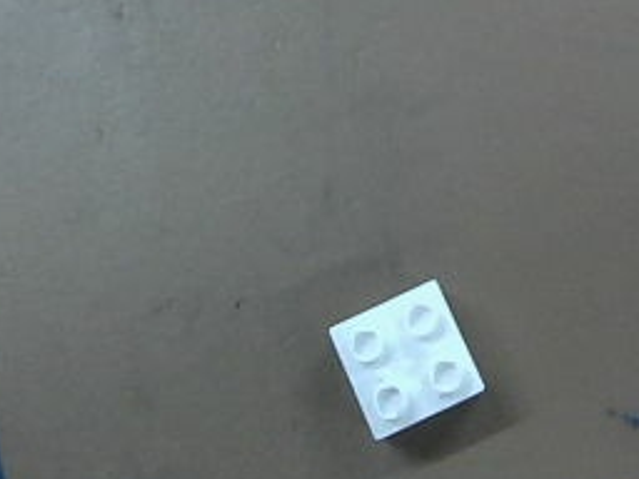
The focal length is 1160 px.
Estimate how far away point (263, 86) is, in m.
0.342
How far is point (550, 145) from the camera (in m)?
0.333
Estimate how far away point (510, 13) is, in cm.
34.2
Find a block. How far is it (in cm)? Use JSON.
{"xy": [403, 350], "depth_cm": 30.4}
